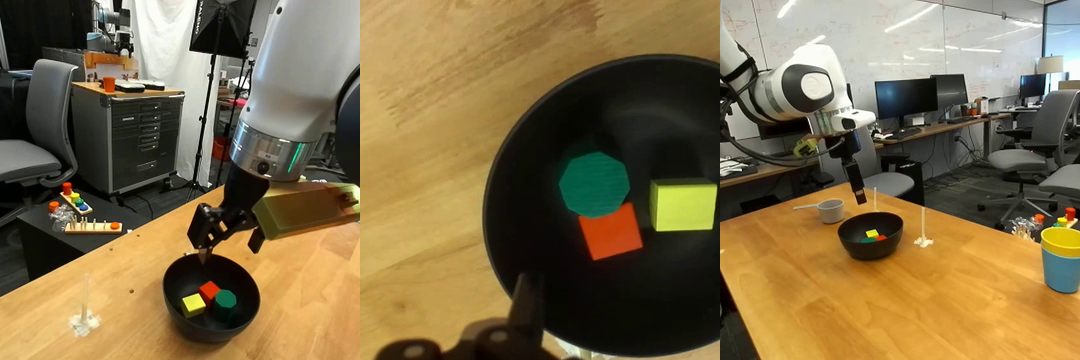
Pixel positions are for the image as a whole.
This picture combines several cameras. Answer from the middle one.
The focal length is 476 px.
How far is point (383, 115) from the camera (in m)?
0.281
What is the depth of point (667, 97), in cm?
26.4
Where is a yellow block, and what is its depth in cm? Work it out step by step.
Location: (684, 207)
Opposite edges: (650, 205), (715, 205)
Size in pixels = 715 - 650 = 65 px
Physical size ≈ 3.8 cm
Depth = focal length × physical size / size in pixels = 476 × 3.8 / 65 = 27.8 cm
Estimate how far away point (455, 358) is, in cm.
11.4
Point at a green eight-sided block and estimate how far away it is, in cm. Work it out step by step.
Location: (594, 185)
Opposite edges: (560, 193), (627, 176)
Size in pixels = √((627 - 560)² + (193 - 176)²) = 69 px
Physical size ≈ 3.8 cm
Depth = focal length × physical size / size in pixels = 476 × 3.8 / 69 = 26.2 cm
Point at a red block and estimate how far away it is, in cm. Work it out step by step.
Location: (612, 233)
Opposite edges: (585, 240), (637, 223)
Size in pixels = √((637 - 585)² + (240 - 223)²) = 55 px
Physical size ≈ 3.3 cm
Depth = focal length × physical size / size in pixels = 476 × 3.3 / 55 = 28.6 cm
